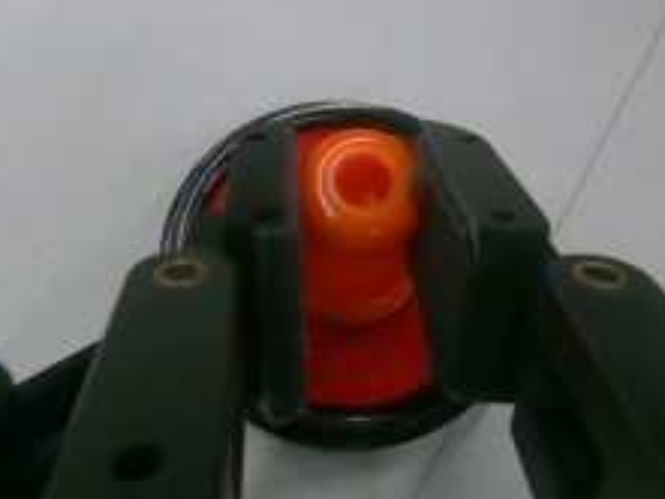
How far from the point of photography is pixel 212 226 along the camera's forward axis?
0.291ft

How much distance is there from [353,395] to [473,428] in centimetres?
3.1

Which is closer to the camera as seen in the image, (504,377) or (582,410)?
(582,410)

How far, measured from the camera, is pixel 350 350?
10.6cm

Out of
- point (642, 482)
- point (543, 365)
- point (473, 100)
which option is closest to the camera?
point (642, 482)

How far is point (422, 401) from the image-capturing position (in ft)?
0.36

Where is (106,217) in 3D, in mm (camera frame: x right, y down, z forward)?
(-47, -7, 134)

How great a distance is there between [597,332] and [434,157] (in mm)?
38

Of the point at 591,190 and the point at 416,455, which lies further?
the point at 591,190

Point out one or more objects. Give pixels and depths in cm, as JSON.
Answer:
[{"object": "orange knob", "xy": [356, 202], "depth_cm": 10.3}]

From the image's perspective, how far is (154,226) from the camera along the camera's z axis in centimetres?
13.4

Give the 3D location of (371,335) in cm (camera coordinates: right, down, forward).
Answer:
(0.6, 1.4, 10.7)

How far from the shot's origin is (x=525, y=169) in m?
0.14

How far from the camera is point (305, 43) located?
15.4cm

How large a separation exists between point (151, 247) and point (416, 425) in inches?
2.47

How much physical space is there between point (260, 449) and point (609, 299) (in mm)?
72

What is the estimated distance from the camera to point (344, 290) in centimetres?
10.4

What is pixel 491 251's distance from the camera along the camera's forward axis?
0.254ft
